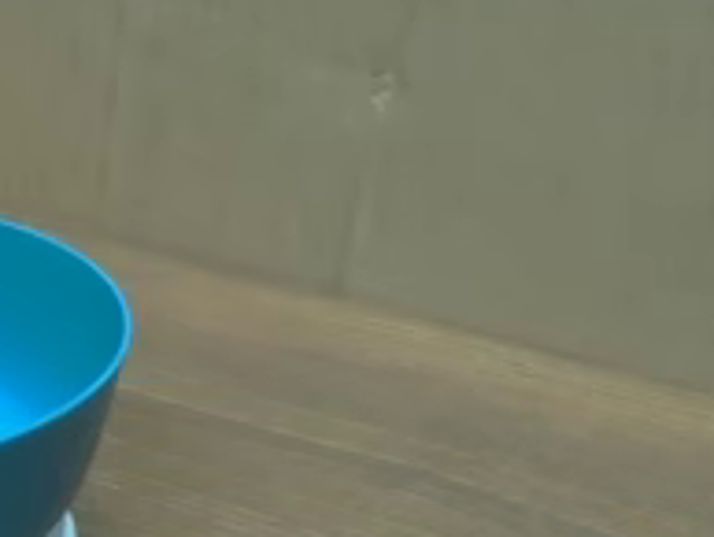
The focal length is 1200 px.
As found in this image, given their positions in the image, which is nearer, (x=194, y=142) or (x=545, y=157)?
(x=545, y=157)

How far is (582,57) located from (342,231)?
15.5 cm

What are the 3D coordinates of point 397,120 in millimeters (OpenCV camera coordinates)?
(21, -75, 622)

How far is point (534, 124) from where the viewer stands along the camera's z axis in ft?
1.98

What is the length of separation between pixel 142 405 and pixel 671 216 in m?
0.27

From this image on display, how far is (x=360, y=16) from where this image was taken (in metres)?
0.61

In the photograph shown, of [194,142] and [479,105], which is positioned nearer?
[479,105]

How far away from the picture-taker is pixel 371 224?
25.29 inches

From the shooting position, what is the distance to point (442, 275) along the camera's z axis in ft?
2.10

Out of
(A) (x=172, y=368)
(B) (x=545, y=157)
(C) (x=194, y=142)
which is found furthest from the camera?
(C) (x=194, y=142)

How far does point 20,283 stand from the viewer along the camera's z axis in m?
0.40

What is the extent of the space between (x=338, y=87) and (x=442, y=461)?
0.21m

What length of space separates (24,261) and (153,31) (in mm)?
281

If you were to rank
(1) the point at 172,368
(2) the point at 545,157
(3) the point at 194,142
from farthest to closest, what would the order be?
(3) the point at 194,142 → (2) the point at 545,157 → (1) the point at 172,368

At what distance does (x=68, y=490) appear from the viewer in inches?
12.94

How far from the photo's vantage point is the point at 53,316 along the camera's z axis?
0.39 m

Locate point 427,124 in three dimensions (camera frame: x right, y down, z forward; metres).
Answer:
(0.036, -0.073, 0.618)

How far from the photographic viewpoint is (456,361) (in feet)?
2.00

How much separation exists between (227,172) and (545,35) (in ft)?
0.61

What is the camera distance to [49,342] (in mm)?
387

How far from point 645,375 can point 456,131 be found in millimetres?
160

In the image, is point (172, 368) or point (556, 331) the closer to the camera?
point (172, 368)

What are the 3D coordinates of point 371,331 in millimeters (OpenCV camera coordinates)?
(7, 33, 622)
